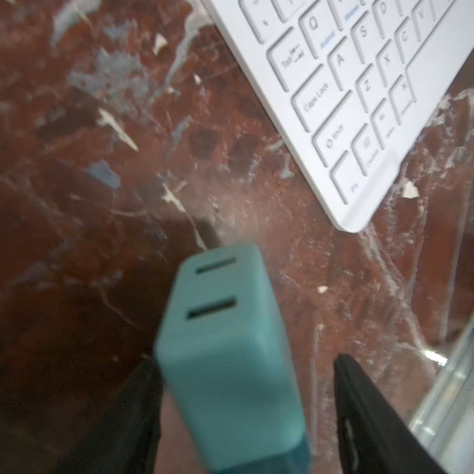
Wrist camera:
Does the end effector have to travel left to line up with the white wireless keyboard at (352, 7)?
no

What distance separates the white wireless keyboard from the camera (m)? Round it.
0.12 meters

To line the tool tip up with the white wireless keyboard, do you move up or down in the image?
up

